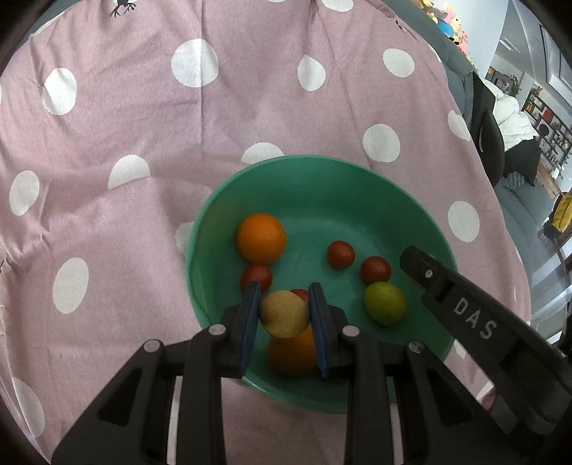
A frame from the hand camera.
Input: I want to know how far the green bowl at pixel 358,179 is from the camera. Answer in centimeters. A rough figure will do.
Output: 21 centimeters
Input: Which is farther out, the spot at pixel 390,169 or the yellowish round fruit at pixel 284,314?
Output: the spot at pixel 390,169
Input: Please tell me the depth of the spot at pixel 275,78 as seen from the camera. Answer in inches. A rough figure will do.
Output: 11 inches
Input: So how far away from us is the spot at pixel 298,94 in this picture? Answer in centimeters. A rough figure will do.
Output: 32 centimeters
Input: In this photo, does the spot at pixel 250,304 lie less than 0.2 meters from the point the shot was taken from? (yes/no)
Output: yes
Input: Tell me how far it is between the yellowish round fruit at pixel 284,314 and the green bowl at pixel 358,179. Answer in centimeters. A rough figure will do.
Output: 16 centimeters
